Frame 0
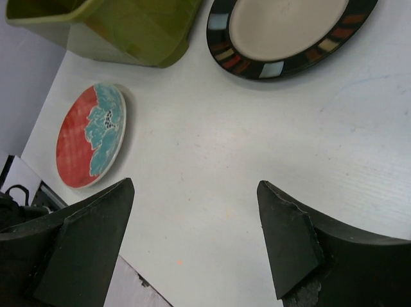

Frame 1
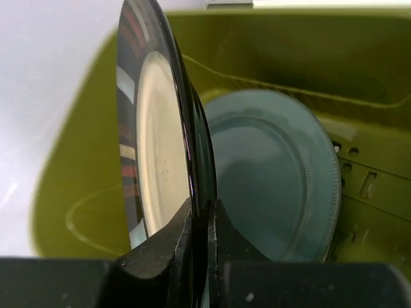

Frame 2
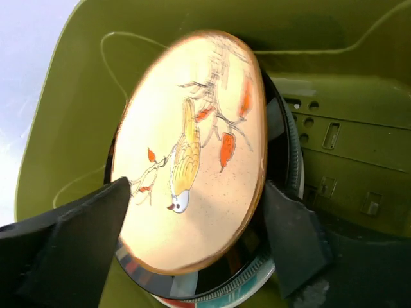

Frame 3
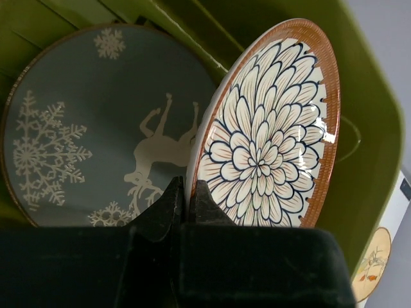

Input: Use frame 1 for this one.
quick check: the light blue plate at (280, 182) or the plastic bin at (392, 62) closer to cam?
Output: the plastic bin
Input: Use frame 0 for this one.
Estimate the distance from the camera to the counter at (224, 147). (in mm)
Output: 342 mm
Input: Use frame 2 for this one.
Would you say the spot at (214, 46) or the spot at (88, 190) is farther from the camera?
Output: the spot at (88, 190)
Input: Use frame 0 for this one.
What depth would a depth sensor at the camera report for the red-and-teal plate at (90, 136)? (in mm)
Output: 507 mm
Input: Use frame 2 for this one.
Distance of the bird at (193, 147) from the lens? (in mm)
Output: 202 mm
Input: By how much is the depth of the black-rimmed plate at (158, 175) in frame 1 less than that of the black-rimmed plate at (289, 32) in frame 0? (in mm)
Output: 86 mm
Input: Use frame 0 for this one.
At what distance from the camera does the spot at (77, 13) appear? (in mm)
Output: 301 mm
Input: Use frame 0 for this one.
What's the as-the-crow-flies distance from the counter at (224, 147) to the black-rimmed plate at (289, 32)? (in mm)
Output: 170 mm
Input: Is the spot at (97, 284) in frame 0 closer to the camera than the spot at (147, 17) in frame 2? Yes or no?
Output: yes
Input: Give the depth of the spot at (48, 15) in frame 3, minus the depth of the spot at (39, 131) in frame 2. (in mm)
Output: -105 mm
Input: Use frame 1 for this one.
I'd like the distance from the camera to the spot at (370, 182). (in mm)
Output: 266 mm
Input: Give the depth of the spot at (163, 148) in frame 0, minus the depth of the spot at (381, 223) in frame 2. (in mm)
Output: 217 mm
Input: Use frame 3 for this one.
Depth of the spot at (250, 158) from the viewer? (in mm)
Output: 195 mm
